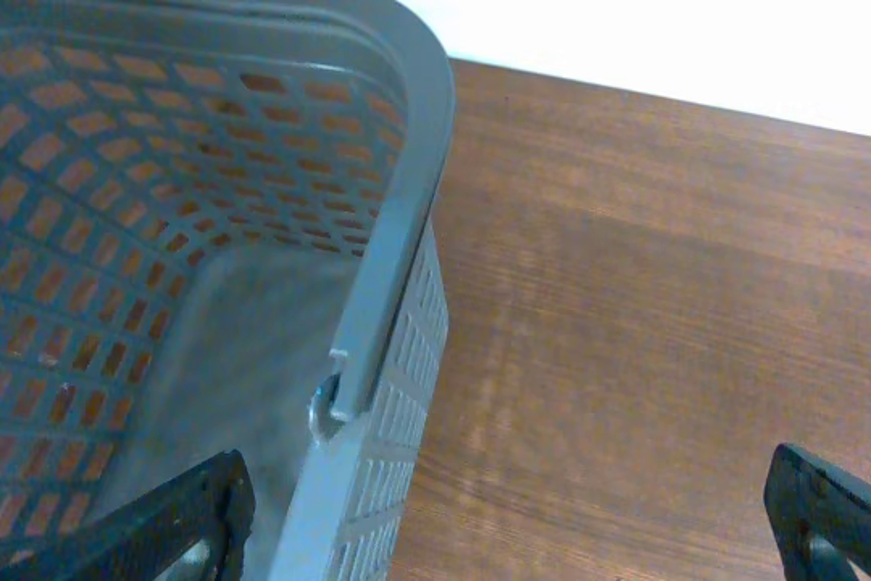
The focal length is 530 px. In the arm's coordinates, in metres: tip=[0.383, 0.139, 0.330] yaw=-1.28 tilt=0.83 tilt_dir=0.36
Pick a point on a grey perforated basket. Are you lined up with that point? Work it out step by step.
Grey perforated basket: pixel (223, 129)
Going straight down, the gripper lands at: (543, 493)
Error right in the image: about -0.189 m
Error up in the image: about 0.204 m
Image right, in the arm's axes = (cos(yaw), sin(yaw)) = (cos(-1.28), sin(-1.28)) = (0.287, -0.958)
Image up, in the arm's axes = (-sin(yaw), cos(yaw)) = (0.958, 0.287)
Move = error right * image right + error up * image up = -0.189 * (0.287, -0.958) + 0.204 * (0.958, 0.287) = (0.141, 0.240) m
Goal = tip + move = (0.383, 0.139) + (0.141, 0.240) = (0.524, 0.379) m
Distance to move = sqrt(0.141^2 + 0.240^2) = 0.278 m
Lined up (within 0.02 m)? 0.278 >= 0.02, so no
